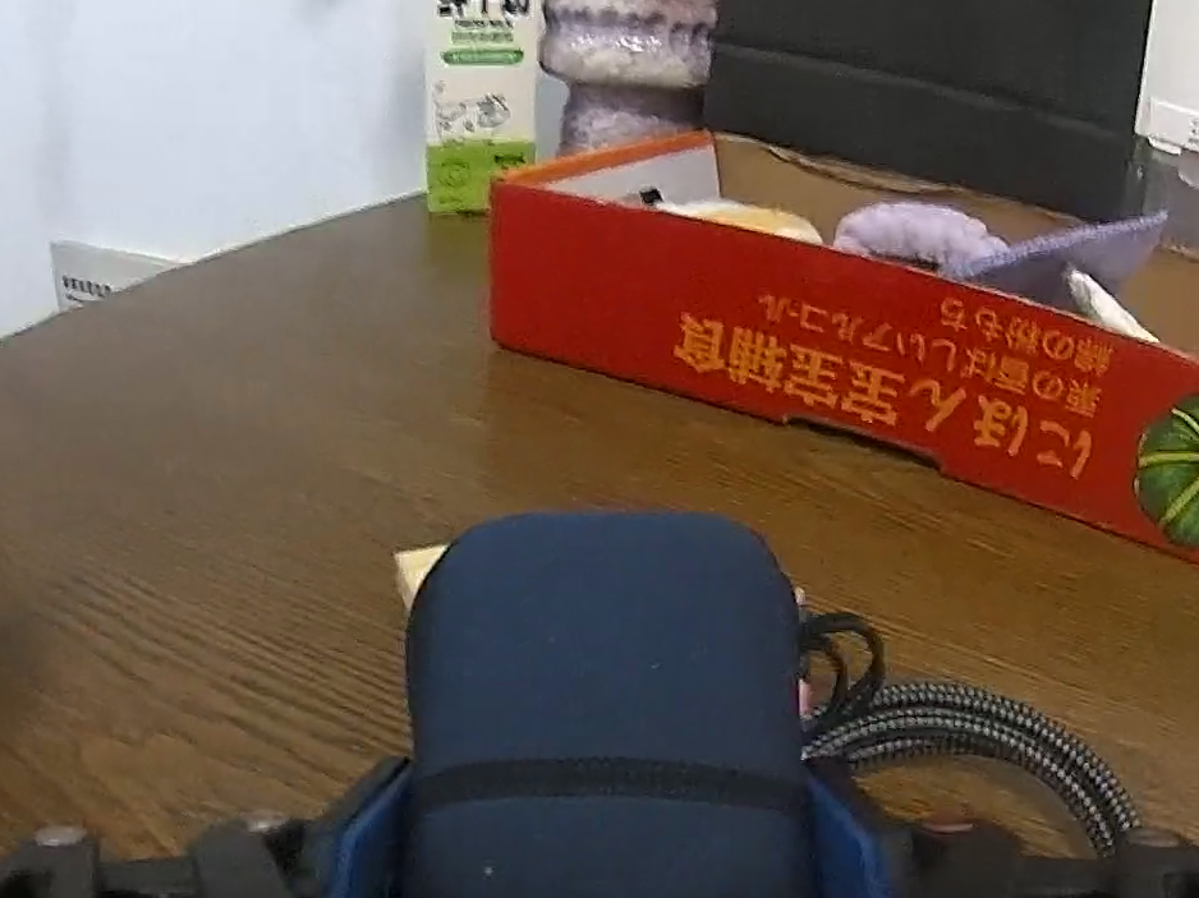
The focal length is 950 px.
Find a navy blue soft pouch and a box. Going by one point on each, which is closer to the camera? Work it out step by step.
Navy blue soft pouch: at (609, 805), depth ≈ 10.6 cm
Box: at (1198, 459), depth ≈ 27.0 cm
Comparison: 10.6 < 27.0
Closer: navy blue soft pouch
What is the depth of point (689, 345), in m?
0.347
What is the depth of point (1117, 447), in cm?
28.4
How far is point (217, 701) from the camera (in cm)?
20.5
